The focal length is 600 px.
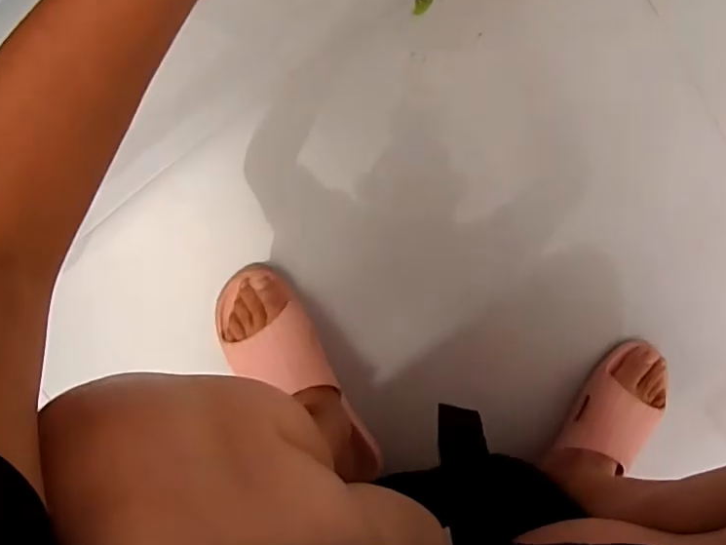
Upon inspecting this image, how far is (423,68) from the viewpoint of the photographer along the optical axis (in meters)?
1.001

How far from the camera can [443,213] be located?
1.196 m

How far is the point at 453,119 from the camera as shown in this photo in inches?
39.74

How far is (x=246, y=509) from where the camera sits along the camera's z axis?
21.6cm

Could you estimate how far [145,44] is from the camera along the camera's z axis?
0.248 metres

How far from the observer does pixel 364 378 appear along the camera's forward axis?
0.591 meters

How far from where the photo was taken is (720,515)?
31.6 centimetres

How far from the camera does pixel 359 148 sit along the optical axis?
125.1 cm

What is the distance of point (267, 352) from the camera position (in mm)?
553
